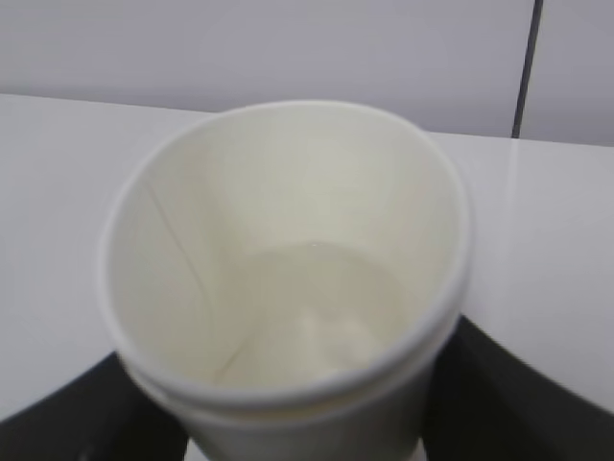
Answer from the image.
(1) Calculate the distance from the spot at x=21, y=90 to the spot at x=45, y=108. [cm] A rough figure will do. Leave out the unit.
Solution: 6
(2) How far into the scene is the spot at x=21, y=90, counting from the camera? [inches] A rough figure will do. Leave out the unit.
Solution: 16
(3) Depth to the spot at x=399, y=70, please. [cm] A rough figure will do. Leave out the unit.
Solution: 27
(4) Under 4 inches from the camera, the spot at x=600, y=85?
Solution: no
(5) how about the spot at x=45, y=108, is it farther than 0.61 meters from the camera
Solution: no
